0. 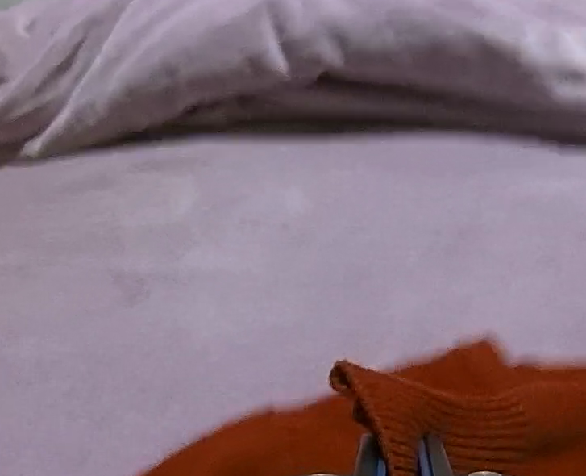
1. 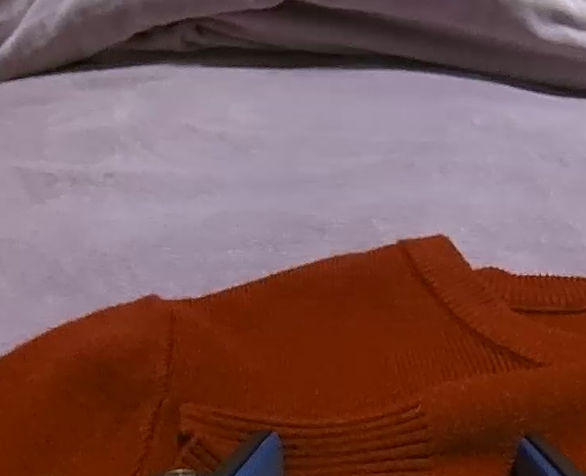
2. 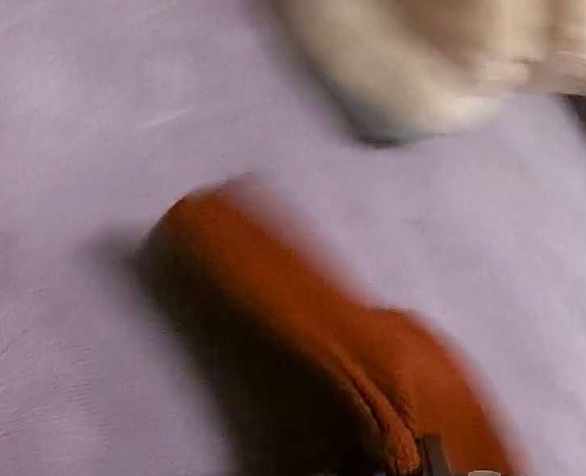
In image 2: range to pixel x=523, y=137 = 46.5 centimeters
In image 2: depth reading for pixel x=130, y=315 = 14.5 centimeters
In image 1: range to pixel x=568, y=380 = 15.7 centimeters
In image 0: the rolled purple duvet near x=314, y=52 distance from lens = 61.8 centimeters
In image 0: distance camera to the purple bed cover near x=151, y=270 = 41.2 centimeters
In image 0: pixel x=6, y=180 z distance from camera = 62.0 centimeters
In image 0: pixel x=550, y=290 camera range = 35.3 centimeters
